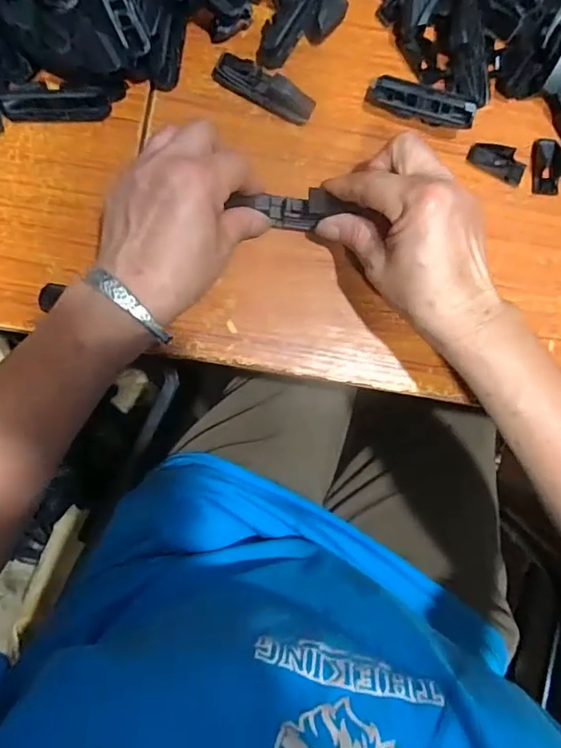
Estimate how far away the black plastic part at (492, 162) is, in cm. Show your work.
Edges: (471, 146), (523, 173)
Actual span ≈ 4.4 cm
Apparent span = √((523 - 471)² + (173 - 146)²) = 59 px
Focal length ≈ 510 px
Distance = focal length · actual span / apparent span = 510 · 4.4 / 59 = 38.0 cm
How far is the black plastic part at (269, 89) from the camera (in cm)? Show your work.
Edges: (216, 62), (312, 113)
Actual span ≈ 7.7 cm
Apparent span = √((312 - 216)² + (113 - 62)²) = 109 px
Distance = focal length · actual span / apparent span = 510 · 7.7 / 109 = 36.0 cm
